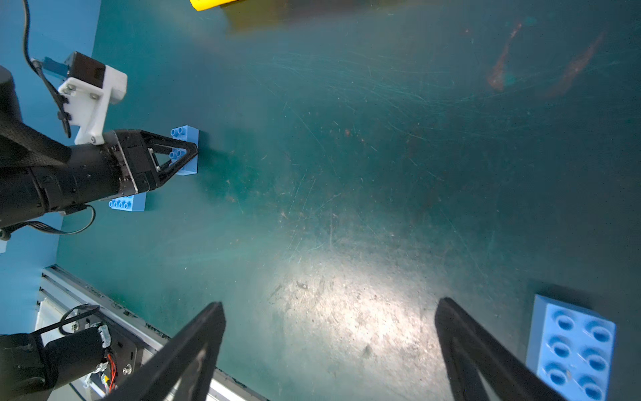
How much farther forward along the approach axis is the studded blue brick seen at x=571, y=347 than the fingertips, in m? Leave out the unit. 0.022
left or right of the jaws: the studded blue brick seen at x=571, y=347 right
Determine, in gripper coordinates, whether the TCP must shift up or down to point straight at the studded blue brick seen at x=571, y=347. down
